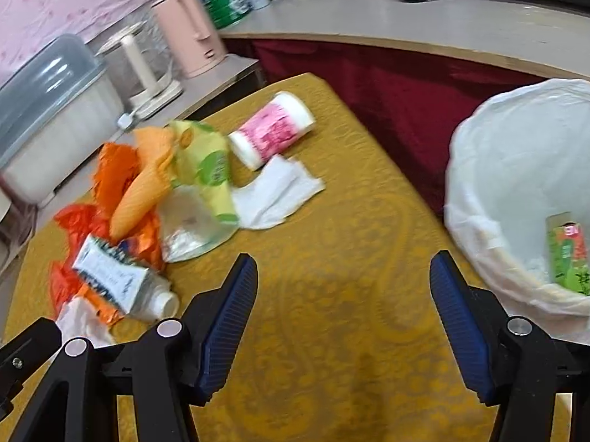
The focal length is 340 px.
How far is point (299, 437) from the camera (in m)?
0.176
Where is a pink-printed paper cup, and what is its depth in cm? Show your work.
Location: (284, 119)
Endpoints: (239, 158), (303, 103)
Span in pixels = √((303 - 239)² + (158 - 103)²) = 84 px
Physical span ≈ 9.5 cm
Distance = focal length · physical span / span in pixels = 340 · 9.5 / 84 = 38.5 cm
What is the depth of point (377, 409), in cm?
17.9
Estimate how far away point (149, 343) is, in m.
0.064
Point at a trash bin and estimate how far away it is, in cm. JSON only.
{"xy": [545, 149], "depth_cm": 35.4}
